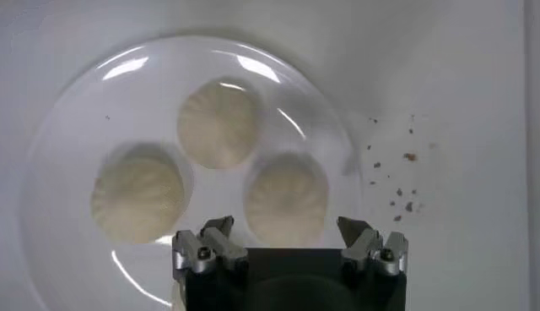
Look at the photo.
### The spot at (476,106) is how far from the plate at pixel (76,110), in m?
0.420

### What is the distance between the camera and the spot at (491,210), in m?
0.315

### Checking: how far is the plate at pixel (76,110) from my camera right now, in m?
0.252

### Hey, which is nearer the camera, the spot at (240,64) or the spot at (456,231)?
spot at (240,64)

### I want to know how far the spot at (445,291) is from the camera. Give it in m.
0.306

### Find the depth of the spot at (24,134). Give it in m.
0.263

